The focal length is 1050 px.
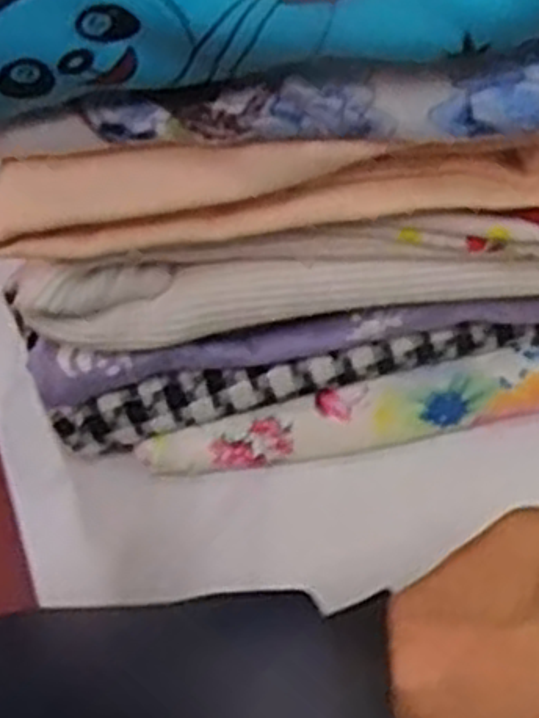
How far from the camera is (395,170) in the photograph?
0.378m

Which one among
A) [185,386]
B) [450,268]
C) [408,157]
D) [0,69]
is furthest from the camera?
[185,386]

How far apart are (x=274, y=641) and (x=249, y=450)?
13.9 cm

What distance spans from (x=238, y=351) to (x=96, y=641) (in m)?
0.155

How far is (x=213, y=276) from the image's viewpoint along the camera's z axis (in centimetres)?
42.9

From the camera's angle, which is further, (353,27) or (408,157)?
(408,157)

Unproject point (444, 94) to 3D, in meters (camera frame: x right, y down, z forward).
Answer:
(0.057, -0.087, 0.336)

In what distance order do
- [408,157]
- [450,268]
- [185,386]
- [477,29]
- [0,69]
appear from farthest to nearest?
[185,386]
[450,268]
[408,157]
[0,69]
[477,29]

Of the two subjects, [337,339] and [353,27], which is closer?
[353,27]

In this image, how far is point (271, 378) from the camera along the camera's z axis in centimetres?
45.6

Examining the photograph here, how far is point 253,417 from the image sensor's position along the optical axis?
1.521ft

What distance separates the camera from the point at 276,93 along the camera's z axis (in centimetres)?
34.4

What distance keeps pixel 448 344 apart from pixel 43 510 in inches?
7.63

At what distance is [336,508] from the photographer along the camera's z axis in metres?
0.461

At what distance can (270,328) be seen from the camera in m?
0.447

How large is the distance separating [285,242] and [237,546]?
136 mm

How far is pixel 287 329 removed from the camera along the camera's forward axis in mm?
447

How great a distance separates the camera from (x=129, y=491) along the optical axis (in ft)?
1.541

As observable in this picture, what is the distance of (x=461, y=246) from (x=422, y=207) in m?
0.027

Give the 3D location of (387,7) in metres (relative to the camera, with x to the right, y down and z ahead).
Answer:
(0.036, -0.107, 0.311)

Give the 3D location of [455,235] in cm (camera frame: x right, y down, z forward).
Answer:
(7.2, -4.8, 39.9)

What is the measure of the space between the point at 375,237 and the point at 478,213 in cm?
4.2

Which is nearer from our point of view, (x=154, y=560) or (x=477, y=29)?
(x=477, y=29)
